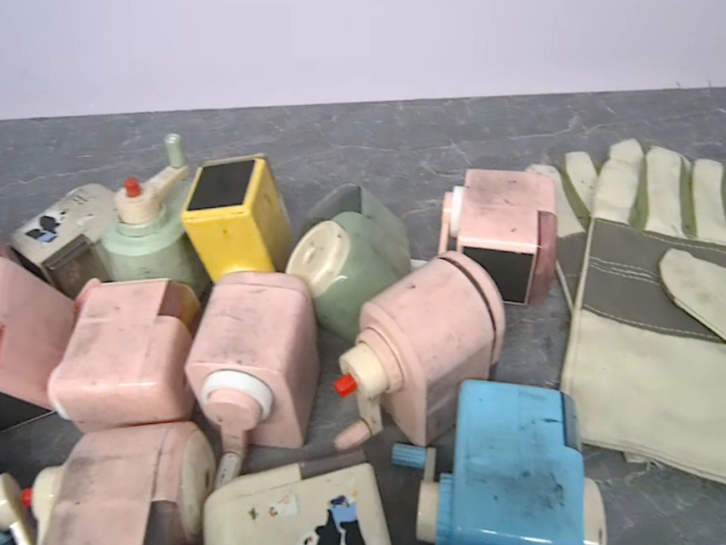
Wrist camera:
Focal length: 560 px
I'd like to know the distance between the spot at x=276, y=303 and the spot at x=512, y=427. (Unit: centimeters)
12.9
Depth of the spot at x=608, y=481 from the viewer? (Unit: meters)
0.298
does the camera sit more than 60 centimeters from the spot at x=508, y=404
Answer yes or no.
No.
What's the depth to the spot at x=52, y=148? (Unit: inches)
22.1
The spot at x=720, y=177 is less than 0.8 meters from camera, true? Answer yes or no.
Yes.
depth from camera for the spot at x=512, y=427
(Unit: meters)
0.263
